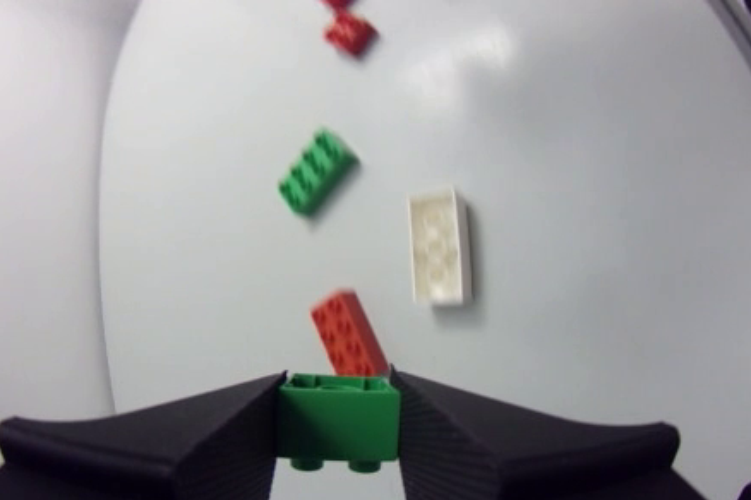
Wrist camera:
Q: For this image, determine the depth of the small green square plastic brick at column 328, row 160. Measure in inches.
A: Roughly 10.8 inches.
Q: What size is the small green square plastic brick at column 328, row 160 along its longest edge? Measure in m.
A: close to 0.063 metres
